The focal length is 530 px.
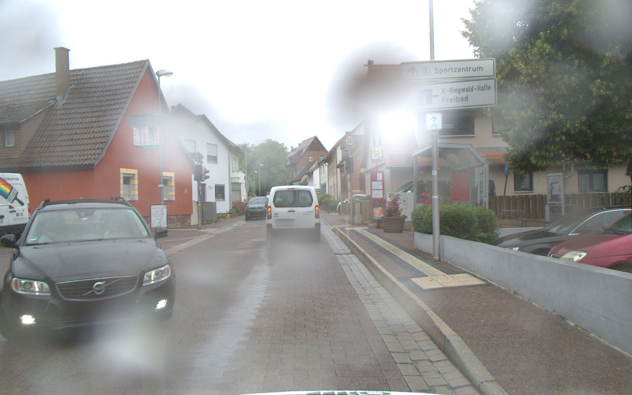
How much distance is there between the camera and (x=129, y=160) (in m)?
24.8

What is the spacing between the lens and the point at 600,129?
1326cm

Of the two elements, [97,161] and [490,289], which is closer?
[490,289]

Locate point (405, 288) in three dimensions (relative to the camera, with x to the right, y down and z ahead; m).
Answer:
(1.21, 1.29, 7.63)

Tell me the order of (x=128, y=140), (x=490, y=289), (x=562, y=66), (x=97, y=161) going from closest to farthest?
(x=490, y=289), (x=562, y=66), (x=97, y=161), (x=128, y=140)

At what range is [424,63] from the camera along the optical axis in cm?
1005

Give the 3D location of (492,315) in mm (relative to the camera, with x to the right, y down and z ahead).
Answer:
(1827, 1234, 5676)

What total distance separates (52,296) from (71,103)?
23.3 metres

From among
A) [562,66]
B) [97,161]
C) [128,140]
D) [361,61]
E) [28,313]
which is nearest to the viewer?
[28,313]

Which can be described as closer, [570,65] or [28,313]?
[28,313]

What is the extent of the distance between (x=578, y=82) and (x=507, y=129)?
2087 mm

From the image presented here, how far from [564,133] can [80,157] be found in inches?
752

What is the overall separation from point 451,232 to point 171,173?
2012 centimetres

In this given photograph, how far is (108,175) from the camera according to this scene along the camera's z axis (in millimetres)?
23403

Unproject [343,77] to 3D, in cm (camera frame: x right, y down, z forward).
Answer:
(42, -214, 1022)

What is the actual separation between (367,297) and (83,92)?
23101mm

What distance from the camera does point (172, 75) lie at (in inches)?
854

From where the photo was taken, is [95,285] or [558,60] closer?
[95,285]

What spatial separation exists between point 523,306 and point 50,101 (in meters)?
26.5

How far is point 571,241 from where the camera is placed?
8490 mm

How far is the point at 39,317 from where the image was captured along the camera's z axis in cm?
550

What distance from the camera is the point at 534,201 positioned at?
21.2 metres

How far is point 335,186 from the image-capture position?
6764 centimetres
